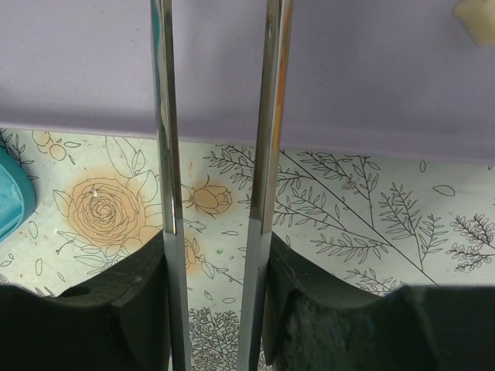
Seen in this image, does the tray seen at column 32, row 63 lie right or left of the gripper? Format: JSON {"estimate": "left"}
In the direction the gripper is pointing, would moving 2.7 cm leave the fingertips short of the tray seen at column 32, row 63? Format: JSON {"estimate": true}
